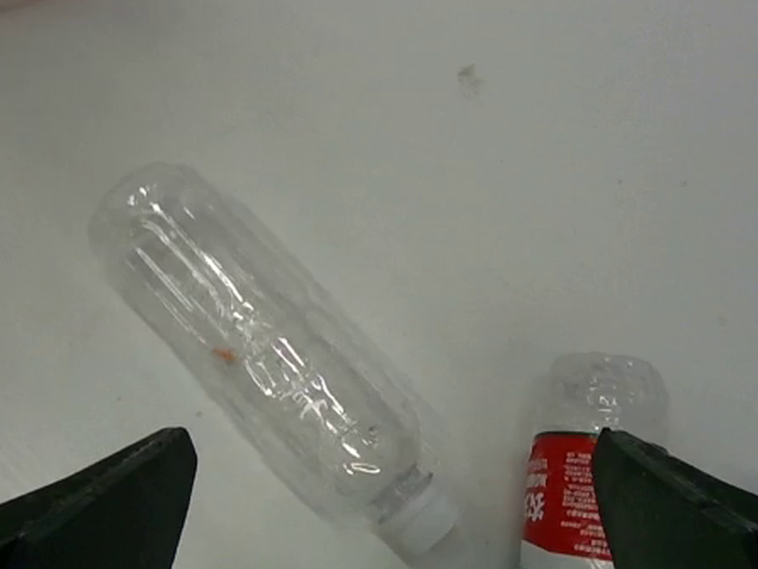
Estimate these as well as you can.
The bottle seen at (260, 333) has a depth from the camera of 34.2 centimeters.
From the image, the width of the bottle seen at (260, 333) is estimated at 7.6 centimeters.
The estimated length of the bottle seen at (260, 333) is 25.5 centimeters.
